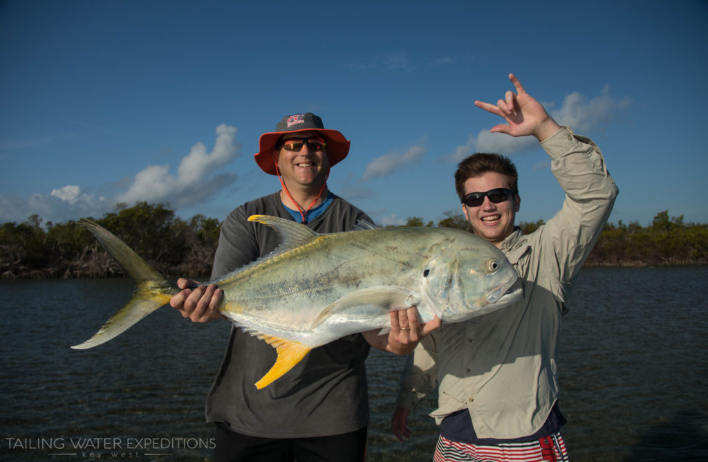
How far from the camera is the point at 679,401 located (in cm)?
980

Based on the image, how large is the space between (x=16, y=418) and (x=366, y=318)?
1040 centimetres

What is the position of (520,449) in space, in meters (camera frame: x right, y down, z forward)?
(1.01, 1.33, 2.50)

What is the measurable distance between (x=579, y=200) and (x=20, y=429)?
36.0 feet

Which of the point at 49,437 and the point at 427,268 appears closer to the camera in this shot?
the point at 427,268

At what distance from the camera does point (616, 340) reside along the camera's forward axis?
15477 millimetres

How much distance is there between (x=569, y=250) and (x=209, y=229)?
6380cm

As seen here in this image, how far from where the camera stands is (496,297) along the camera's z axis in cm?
245

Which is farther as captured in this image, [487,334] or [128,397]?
[128,397]

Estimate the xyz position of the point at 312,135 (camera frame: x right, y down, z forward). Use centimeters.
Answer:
(-34, -78, 333)

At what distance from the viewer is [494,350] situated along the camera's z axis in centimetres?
271

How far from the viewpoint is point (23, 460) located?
7176mm

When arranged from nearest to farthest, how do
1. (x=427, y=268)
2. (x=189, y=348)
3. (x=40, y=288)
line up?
(x=427, y=268) → (x=189, y=348) → (x=40, y=288)

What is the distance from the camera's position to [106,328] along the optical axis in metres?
2.68

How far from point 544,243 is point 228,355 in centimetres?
248

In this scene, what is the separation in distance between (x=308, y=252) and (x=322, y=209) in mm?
636

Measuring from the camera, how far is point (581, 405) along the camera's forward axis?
30.9 ft

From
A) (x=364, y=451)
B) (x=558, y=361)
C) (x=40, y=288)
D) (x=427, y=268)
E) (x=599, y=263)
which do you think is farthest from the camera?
(x=599, y=263)

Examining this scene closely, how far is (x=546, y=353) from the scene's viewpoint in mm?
2691

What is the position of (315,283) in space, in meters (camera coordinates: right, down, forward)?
(-0.25, 0.34, 2.70)

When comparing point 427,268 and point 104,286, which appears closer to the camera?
point 427,268

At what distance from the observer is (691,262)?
58.2 meters

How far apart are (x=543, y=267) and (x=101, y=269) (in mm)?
60665
